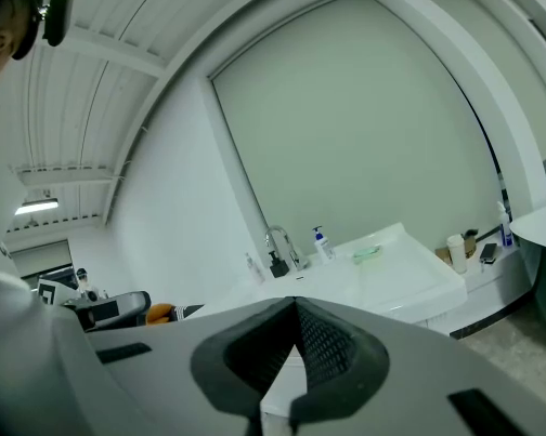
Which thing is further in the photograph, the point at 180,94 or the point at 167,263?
the point at 167,263

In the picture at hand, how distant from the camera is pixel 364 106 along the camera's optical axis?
724mm

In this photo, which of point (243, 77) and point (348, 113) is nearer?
point (348, 113)

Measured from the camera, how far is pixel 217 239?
3.780 ft

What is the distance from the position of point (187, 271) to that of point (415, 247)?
5.461 feet

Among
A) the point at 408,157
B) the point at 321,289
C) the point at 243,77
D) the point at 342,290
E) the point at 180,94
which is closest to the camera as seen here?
the point at 342,290

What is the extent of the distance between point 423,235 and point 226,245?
1227 millimetres

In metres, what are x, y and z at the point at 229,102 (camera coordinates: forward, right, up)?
(1.167, -0.381, 0.935)

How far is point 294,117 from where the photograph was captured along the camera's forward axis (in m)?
0.934

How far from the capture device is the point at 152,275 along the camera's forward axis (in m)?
1.961

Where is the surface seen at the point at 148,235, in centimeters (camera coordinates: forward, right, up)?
(179.8, -152.3, -20.7)

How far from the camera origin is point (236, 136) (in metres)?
1.167

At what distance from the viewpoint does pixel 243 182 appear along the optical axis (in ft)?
3.680

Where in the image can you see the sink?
(366,275)

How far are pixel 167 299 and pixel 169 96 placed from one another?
2.316 m

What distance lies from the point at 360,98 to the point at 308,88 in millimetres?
338

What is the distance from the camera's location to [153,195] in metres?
1.606

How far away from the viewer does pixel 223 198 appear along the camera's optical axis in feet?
3.504
